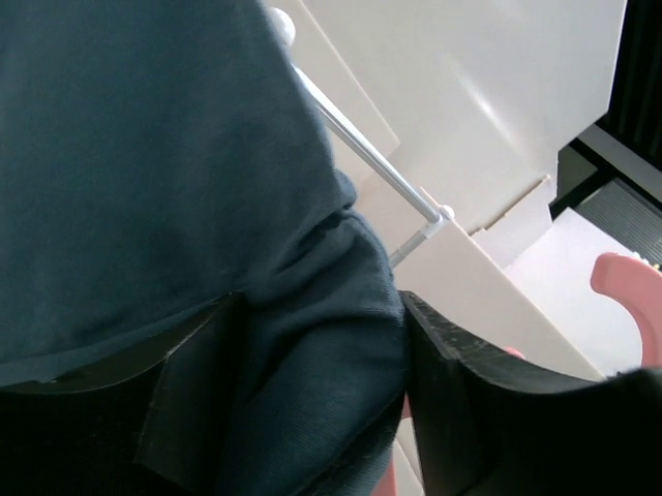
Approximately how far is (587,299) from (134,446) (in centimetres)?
200.0

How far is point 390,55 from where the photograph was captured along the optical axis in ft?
2.421

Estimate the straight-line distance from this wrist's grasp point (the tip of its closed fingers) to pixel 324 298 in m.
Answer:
0.021

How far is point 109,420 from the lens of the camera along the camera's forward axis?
6.3 cm

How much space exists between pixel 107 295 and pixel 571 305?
196.8 centimetres

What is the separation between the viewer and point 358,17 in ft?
2.128

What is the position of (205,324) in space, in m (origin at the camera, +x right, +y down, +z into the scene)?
(-0.035, 0.019, 0.109)

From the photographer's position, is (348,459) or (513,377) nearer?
(513,377)

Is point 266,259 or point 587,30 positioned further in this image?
point 587,30

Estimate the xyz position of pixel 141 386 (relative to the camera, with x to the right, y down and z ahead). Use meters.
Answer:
(-0.035, 0.024, 0.073)

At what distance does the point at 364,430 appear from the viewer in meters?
0.119

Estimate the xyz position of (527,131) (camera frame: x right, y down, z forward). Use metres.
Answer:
(0.578, -0.366, 1.203)

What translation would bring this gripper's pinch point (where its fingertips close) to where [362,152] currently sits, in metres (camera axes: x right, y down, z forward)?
(0.039, -0.134, 0.321)

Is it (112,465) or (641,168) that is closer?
(112,465)

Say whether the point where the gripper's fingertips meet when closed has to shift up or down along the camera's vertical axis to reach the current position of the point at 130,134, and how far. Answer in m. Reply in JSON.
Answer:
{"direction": "up", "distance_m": 0.053}

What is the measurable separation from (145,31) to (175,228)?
0.199 ft

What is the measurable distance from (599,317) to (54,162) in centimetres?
198.2

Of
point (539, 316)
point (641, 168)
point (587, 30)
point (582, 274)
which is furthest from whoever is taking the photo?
point (641, 168)

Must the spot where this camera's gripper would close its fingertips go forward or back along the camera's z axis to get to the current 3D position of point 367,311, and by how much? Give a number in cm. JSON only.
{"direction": "back", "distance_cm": 2.7}

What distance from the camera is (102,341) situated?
0.132 meters

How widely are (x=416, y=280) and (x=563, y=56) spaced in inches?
28.21

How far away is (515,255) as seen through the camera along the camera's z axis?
6.306ft

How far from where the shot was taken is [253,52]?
4.80 inches

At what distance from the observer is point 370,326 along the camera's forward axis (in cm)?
12.4

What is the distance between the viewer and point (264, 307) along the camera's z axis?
13.2 cm

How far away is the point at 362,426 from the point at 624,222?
3.657 meters

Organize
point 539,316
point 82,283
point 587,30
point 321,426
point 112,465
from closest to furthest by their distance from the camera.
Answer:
point 112,465 < point 321,426 < point 82,283 < point 539,316 < point 587,30
